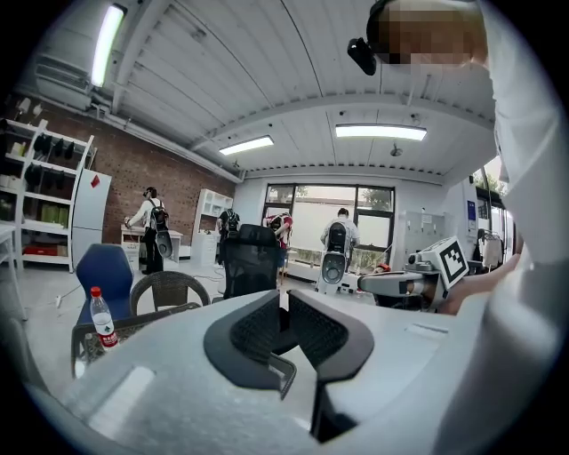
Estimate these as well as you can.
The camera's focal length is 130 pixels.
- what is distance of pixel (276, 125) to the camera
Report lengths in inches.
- Its depth is about 79.4 inches.
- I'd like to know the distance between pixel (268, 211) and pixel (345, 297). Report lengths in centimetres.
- They're about 304.1 centimetres apart.
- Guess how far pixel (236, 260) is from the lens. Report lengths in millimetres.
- The depth is 1006 millimetres.
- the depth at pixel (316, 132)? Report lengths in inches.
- It's 80.8 inches away.
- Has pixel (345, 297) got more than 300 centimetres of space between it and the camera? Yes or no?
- no
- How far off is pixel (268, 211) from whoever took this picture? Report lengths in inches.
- The camera is 160.6 inches from pixel (268, 211).
